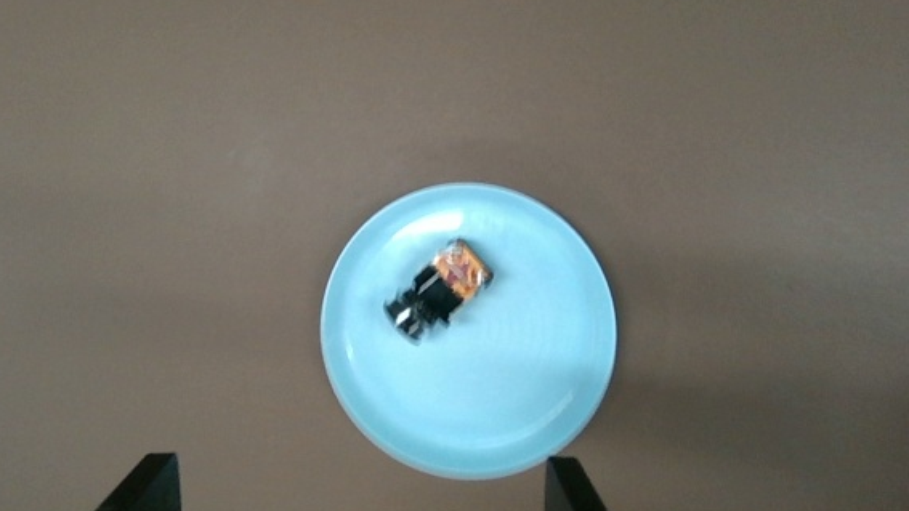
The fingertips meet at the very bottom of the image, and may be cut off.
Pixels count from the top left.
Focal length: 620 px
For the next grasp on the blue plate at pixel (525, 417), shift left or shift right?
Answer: right
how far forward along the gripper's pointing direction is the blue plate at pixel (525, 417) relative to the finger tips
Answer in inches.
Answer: 9.0
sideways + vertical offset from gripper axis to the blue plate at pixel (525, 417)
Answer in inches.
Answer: right by 3.5 and down by 2.4
